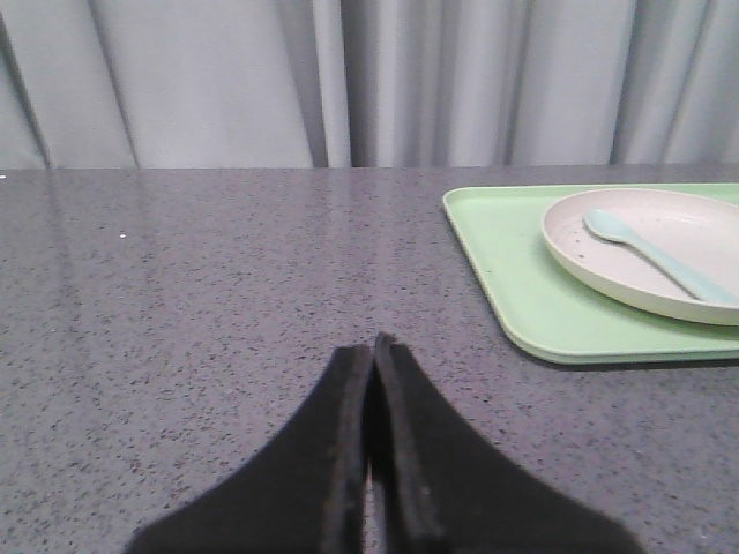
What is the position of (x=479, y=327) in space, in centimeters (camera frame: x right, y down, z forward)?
(7.2, 5.0, 37.1)

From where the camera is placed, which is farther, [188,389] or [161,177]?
[161,177]

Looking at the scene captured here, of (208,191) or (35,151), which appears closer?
(208,191)

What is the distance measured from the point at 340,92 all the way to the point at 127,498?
1.505 ft

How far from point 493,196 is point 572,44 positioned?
0.664 feet

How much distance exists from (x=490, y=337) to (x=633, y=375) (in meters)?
0.083

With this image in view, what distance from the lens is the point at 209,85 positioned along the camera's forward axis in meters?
0.599

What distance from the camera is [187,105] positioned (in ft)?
1.995

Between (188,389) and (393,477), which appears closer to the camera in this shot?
(393,477)

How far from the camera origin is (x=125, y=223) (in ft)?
1.670

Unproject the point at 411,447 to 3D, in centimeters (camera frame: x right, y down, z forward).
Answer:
(0.6, 2.7, 7.7)

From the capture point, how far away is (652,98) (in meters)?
0.644

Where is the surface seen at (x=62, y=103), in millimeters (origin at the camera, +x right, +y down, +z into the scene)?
(-318, -153, 591)

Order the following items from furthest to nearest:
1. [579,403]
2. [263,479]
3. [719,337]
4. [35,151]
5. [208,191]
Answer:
[35,151], [208,191], [719,337], [579,403], [263,479]

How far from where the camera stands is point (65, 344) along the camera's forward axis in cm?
35.0

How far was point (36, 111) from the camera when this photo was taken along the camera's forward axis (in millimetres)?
593

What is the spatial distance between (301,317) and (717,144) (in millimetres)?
582

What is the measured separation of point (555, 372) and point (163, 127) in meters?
0.484

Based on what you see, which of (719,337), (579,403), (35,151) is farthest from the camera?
(35,151)

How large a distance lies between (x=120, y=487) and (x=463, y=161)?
0.512m

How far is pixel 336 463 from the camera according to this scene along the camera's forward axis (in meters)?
0.073

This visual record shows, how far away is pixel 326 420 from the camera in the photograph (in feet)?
0.281

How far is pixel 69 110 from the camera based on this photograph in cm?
59.6
